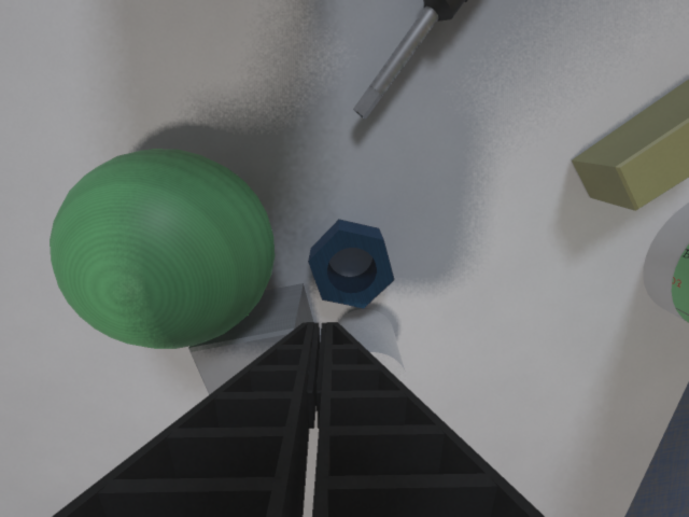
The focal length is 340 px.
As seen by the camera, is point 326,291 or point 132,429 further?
point 132,429

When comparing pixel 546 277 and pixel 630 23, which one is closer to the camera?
pixel 630 23

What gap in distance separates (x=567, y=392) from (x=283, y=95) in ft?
0.687

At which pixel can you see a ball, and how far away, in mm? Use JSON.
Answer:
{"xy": [162, 249], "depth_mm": 87}

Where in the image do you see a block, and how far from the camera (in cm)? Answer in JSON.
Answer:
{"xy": [641, 154], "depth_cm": 11.8}

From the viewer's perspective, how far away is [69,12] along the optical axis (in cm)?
12.1

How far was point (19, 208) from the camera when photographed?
5.73 inches

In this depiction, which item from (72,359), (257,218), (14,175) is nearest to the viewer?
(257,218)

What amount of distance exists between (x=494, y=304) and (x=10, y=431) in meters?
0.271

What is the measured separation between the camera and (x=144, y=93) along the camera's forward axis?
0.131 m

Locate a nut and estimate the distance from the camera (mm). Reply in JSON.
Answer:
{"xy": [355, 284], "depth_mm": 152}

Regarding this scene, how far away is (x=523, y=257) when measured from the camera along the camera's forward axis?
6.28 inches

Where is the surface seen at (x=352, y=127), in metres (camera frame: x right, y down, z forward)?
(0.003, -0.052, 0.137)

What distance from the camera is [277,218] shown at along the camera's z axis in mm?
150

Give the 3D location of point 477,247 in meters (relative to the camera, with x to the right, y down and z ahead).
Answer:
(0.061, -0.005, 0.157)

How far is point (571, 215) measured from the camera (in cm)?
15.3

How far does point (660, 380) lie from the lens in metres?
0.188

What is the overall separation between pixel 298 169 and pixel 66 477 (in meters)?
0.231

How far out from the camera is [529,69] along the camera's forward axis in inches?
5.16

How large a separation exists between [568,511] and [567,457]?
52 millimetres
